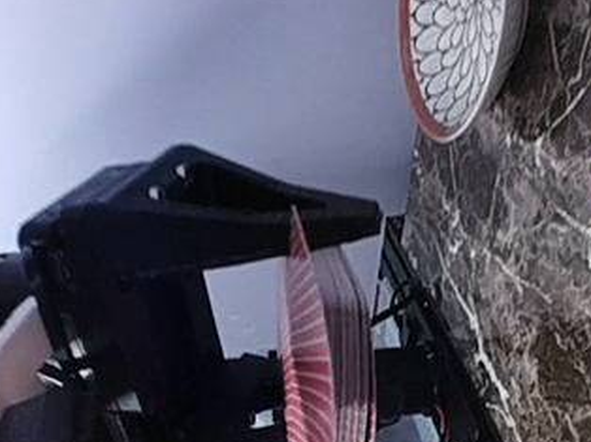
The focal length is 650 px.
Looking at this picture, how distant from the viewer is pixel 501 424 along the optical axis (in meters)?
0.438

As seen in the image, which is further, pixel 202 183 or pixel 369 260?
pixel 369 260

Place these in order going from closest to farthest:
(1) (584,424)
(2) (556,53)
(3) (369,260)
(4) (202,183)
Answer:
(4) (202,183) < (1) (584,424) < (2) (556,53) < (3) (369,260)

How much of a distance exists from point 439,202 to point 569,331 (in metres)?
0.230

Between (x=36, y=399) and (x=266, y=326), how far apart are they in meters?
0.614

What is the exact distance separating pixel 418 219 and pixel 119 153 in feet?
1.005

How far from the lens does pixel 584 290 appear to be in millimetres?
336

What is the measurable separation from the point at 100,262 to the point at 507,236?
32.8 centimetres

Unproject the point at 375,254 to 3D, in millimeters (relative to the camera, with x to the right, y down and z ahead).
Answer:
(94, 40, 757)

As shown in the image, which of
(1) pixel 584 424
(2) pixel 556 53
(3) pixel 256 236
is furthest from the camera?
(2) pixel 556 53

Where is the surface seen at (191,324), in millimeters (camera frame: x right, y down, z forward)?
(-38, 38, 232)

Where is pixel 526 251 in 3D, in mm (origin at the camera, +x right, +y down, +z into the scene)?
(151, 20, 404)

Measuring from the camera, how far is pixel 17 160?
623mm

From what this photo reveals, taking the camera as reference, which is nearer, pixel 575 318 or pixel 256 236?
pixel 256 236

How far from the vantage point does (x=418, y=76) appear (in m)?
0.515

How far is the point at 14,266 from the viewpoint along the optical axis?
0.706ft

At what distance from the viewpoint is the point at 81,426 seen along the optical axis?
0.144m

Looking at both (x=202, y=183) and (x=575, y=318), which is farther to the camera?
(x=575, y=318)

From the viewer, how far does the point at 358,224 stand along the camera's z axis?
0.588 ft

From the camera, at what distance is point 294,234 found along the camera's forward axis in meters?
0.171

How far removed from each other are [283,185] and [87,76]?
0.455 m

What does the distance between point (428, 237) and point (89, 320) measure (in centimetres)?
45.2

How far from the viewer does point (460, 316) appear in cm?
52.2
